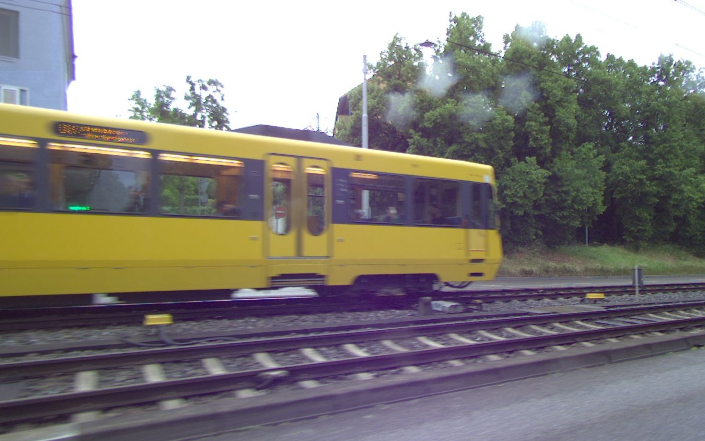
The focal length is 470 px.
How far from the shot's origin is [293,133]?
33.9 feet

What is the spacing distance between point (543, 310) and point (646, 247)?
35023 mm

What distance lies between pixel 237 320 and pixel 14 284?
11.5 ft

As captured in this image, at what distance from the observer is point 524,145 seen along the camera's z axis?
107 ft

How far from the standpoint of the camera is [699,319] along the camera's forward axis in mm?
9011

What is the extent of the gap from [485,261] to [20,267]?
9913mm

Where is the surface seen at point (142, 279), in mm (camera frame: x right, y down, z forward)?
(-3745, 1022, 8480)

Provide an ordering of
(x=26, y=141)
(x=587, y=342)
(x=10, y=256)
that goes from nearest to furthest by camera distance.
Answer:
(x=587, y=342) → (x=10, y=256) → (x=26, y=141)

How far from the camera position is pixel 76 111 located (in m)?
8.23

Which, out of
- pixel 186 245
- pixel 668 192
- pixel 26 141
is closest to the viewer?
pixel 186 245

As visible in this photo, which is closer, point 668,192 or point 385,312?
point 385,312

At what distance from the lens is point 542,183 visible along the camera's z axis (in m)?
30.3

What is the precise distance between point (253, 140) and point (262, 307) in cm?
333

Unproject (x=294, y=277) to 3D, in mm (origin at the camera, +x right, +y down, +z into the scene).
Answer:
(-1203, 1152, 9806)

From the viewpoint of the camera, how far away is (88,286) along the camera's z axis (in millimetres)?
8084

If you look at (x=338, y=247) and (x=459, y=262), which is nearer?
(x=338, y=247)

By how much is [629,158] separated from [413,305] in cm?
3426

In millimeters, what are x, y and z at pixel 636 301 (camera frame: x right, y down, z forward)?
(7719, 2108, 12565)

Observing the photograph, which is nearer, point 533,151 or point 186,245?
point 186,245

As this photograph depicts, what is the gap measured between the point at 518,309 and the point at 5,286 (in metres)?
9.68

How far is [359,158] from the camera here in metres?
10.7

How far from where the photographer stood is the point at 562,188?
30.5 meters

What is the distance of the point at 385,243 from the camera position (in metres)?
10.8
